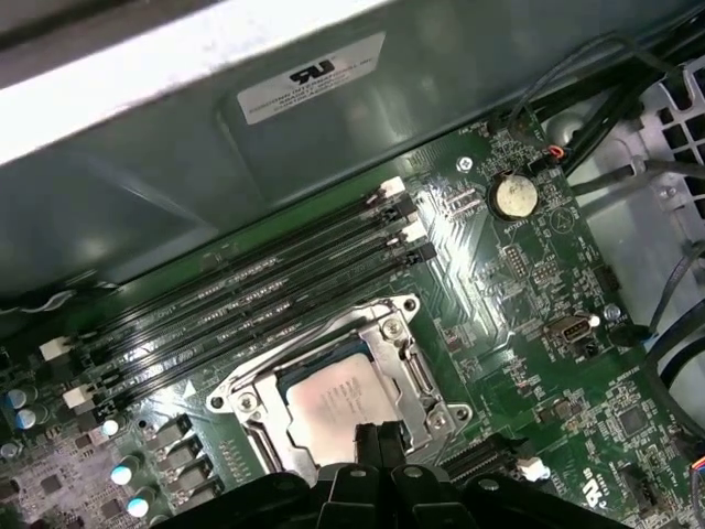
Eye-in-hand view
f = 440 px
Measured from the camera, the surface at [462, 63] is 4.7 inches away.
Relative to the camera, the surface at [672, 217] sits at a depth of 9.1 inches.
Looking through the camera, the surface at [35, 465] is about 7.1 inches away.
From the lens, the surface at [216, 430] is about 7.4 inches away.
